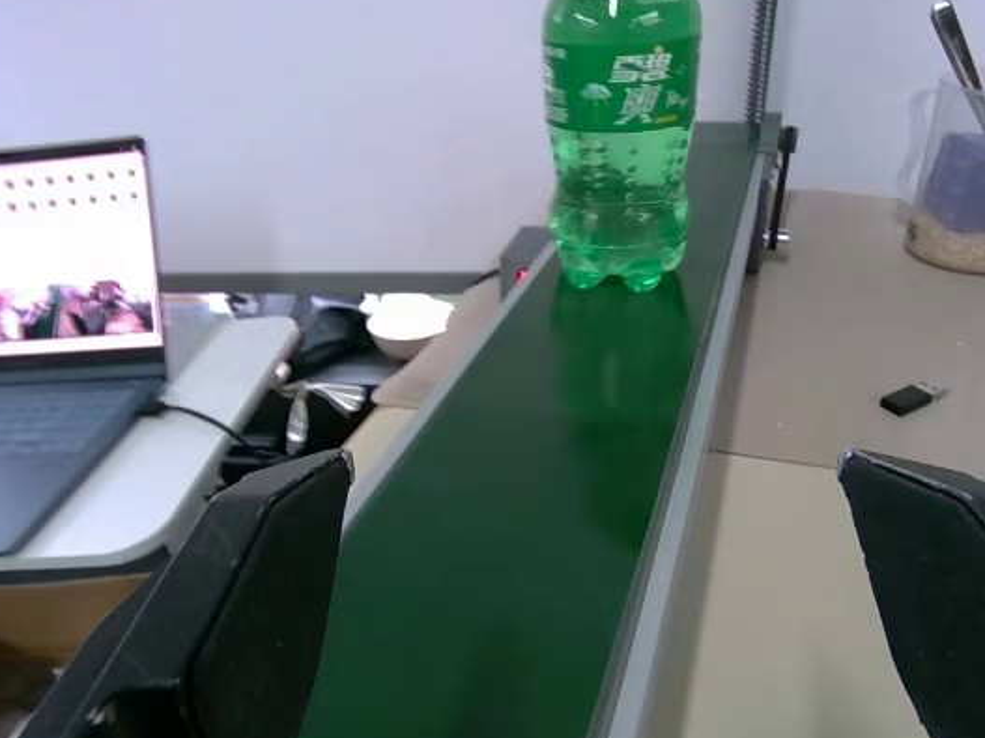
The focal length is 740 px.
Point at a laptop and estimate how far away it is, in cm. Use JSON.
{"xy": [49, 307], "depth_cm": 67.8}
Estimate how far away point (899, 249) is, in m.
0.51
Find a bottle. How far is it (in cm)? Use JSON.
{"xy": [623, 45], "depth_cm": 27.2}
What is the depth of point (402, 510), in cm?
20.9
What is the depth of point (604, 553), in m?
0.19
